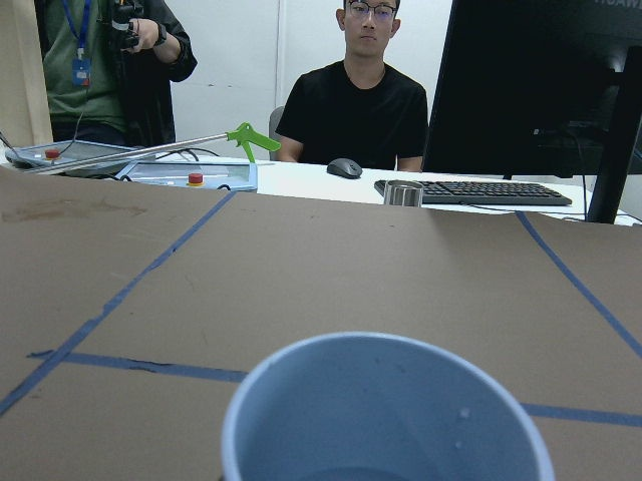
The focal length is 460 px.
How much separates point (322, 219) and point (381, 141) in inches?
38.76

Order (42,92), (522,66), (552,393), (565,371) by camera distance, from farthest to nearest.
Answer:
(42,92)
(522,66)
(565,371)
(552,393)

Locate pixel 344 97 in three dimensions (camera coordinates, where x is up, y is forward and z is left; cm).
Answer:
(45.6, 149.6, -7.2)

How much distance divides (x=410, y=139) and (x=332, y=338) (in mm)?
1406

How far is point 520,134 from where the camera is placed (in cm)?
71.5

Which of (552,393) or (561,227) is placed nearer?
(552,393)

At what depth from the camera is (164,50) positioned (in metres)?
1.624

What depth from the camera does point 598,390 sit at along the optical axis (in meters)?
0.300

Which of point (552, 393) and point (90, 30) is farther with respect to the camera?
point (90, 30)

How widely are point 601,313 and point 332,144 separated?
3.936 ft

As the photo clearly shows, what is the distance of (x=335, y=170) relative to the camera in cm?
123.2

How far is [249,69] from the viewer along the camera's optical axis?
2457mm

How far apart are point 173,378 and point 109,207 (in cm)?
35.7

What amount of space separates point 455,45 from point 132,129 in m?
1.315

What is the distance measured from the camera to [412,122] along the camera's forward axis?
59.01 inches

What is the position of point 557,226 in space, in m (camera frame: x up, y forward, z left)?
(0.016, 0.612, -0.310)

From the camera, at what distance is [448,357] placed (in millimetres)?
182

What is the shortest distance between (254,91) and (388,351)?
2.483 meters

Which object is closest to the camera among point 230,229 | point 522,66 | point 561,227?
point 230,229

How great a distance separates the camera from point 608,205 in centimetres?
70.3

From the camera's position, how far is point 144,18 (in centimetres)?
150.1

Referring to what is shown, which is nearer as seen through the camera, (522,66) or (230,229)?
(230,229)

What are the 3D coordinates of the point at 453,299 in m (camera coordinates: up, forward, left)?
(-0.053, 0.406, -0.115)
